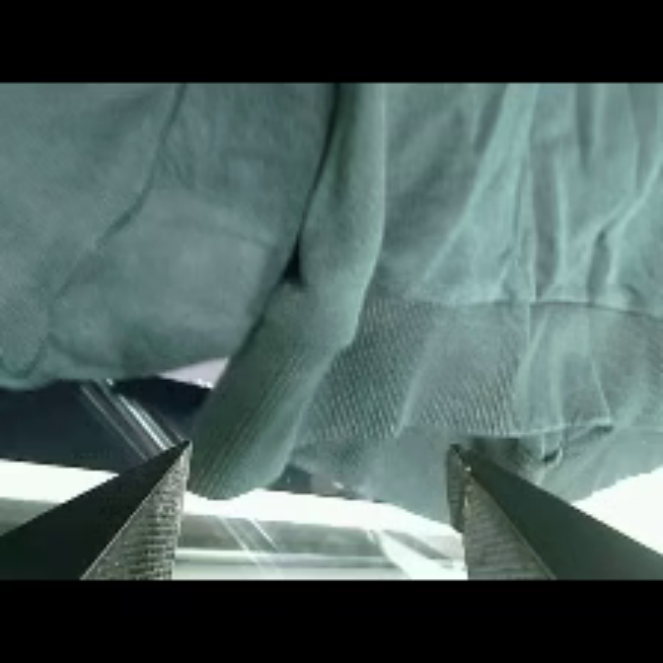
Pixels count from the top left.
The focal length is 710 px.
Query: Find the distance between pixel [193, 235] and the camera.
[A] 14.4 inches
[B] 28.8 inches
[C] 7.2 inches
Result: [C]
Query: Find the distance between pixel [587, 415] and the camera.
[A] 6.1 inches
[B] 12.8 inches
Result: [B]
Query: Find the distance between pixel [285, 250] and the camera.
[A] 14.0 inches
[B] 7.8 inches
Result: [B]
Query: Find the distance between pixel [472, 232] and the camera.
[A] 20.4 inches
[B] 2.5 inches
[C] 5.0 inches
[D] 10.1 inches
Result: [D]
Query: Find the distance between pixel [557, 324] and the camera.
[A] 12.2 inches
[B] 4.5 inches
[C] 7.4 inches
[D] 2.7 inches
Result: [A]
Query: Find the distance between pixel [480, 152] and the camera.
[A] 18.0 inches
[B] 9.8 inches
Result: [B]
